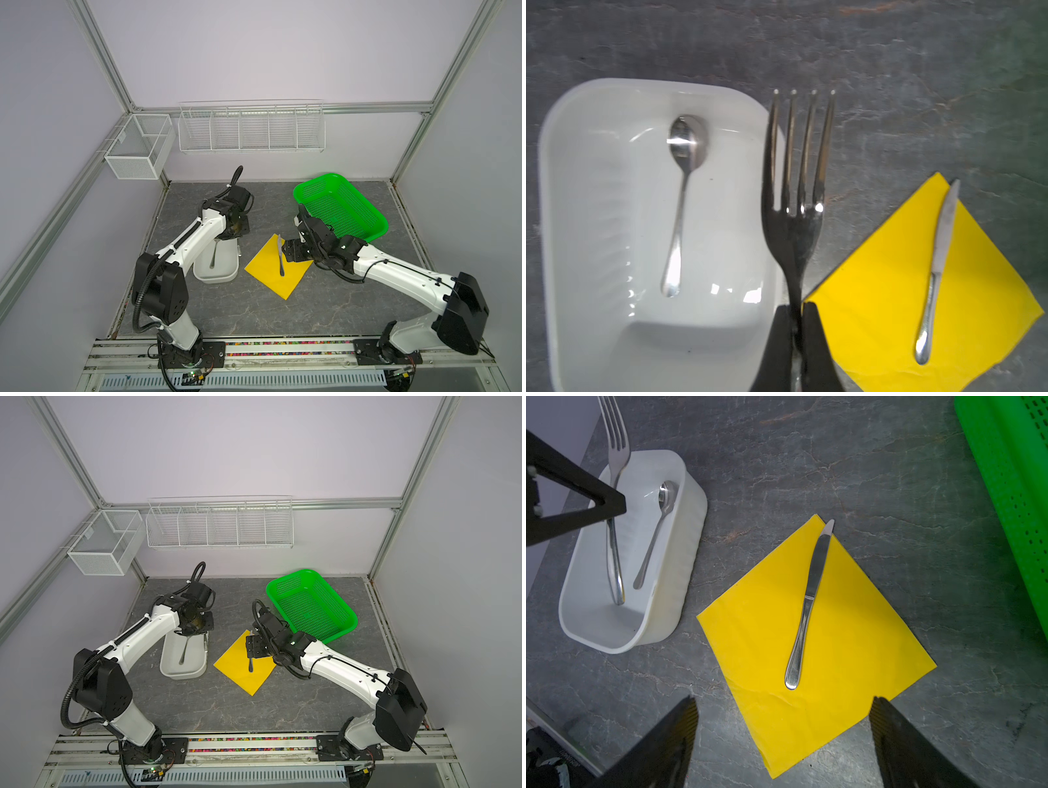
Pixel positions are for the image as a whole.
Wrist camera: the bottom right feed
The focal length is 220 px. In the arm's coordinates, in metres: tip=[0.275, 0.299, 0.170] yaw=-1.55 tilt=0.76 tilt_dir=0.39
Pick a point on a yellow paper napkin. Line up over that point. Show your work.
Yellow paper napkin: at (839, 667)
Spot straight below the gripper: (826, 667)
Gap right in the picture: about 0.013 m
Gap up in the picture: about 0.001 m
Picture right, in the arm's axes = (cos(yaw), sin(yaw)) = (cos(-1.55), sin(-1.55)) = (0.021, -1.000)
Picture up, in the arm's axes = (-sin(yaw), cos(yaw)) = (1.000, 0.021)
Move = gap right * picture right + gap up * picture up = 0.013 * (0.021, -1.000) + 0.001 * (1.000, 0.021) = (0.001, -0.013) m
Goal = tip + move = (0.275, 0.299) + (0.001, -0.013) = (0.276, 0.286) m
Length of the move = sqrt(0.001^2 + (-0.013)^2) = 0.013 m
Lined up already (within 0.02 m)? 0.013 < 0.02, so yes
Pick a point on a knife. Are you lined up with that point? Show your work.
Knife: at (808, 606)
Spot straight below the gripper: (826, 667)
Gap right in the picture: about -0.018 m
Gap up in the picture: about 0.062 m
Picture right, in the arm's axes = (cos(yaw), sin(yaw)) = (cos(-1.55), sin(-1.55)) = (0.021, -1.000)
Picture up, in the arm's axes = (-sin(yaw), cos(yaw)) = (1.000, 0.021)
Move = gap right * picture right + gap up * picture up = -0.018 * (0.021, -1.000) + 0.062 * (1.000, 0.021) = (0.062, 0.019) m
Goal = tip + move = (0.275, 0.299) + (0.062, 0.019) = (0.337, 0.318) m
Length of the move = sqrt(0.062^2 + 0.019^2) = 0.065 m
Lined up (within 0.02 m)? 0.065 >= 0.02, so no
